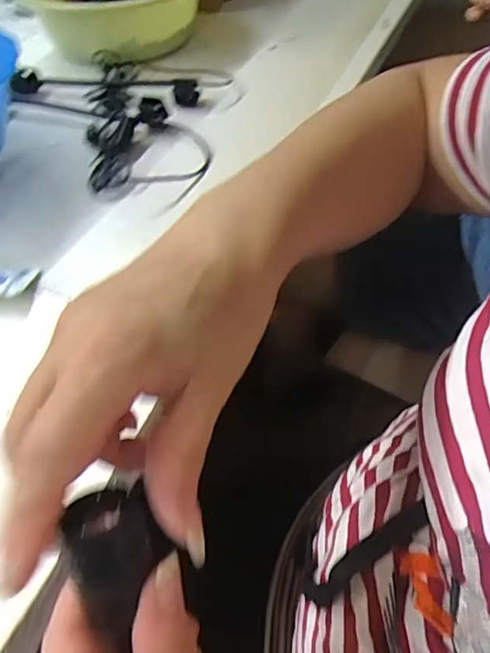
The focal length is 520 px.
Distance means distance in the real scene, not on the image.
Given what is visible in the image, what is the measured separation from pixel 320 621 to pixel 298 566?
2.93 inches

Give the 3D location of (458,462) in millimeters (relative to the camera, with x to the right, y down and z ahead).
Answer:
(91, 58, 221)

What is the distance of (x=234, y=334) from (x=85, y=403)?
0.058 metres

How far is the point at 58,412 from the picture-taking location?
156mm

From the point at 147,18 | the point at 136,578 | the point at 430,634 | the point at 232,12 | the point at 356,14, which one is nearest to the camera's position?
the point at 136,578

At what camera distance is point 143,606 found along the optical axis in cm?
17.6

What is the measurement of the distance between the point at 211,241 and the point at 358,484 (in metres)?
0.199

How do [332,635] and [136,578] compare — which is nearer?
[136,578]

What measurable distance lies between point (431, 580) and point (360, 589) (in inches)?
1.49

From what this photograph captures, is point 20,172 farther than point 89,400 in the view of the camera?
Yes

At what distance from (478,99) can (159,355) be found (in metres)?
0.224

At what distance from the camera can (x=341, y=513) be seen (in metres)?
0.317

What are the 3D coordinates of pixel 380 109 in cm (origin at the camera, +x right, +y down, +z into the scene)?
(8.0, -12.7, 29.8)

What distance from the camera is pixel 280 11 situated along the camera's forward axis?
857mm

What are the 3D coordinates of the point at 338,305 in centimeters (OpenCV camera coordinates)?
(12.1, -2.8, 67.0)

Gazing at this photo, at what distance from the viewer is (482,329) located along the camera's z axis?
0.252 metres

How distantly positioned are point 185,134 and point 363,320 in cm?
34.3

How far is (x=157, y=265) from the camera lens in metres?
0.186

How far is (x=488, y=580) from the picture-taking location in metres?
0.192

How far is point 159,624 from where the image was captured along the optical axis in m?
0.175

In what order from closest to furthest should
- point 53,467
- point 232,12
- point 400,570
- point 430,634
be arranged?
point 53,467 < point 430,634 < point 400,570 < point 232,12

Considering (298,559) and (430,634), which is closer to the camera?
(430,634)

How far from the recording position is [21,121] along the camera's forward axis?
539mm
